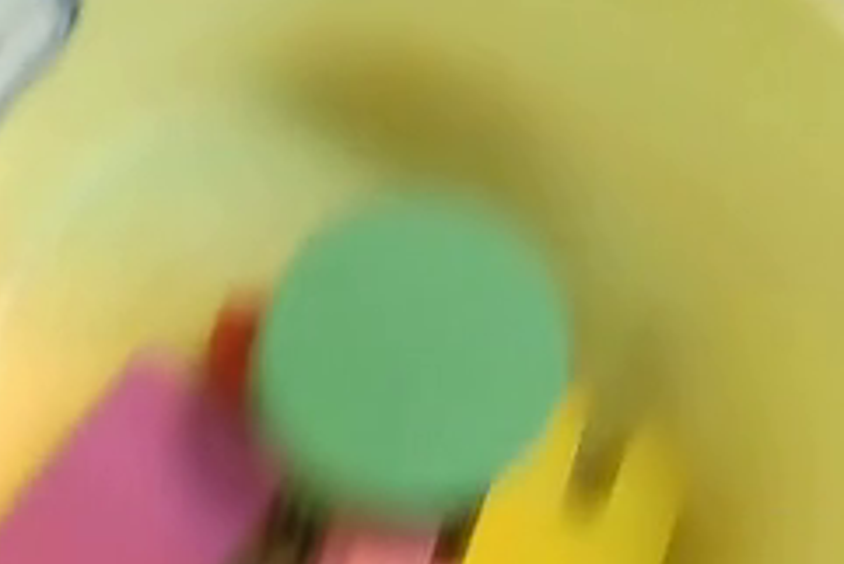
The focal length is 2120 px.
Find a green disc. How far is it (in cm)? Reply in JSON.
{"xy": [411, 352], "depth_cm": 23.9}
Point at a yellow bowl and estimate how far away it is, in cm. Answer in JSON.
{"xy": [758, 43], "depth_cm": 24.0}
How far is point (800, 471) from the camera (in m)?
0.24
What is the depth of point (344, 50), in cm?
26.1
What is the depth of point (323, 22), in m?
0.26
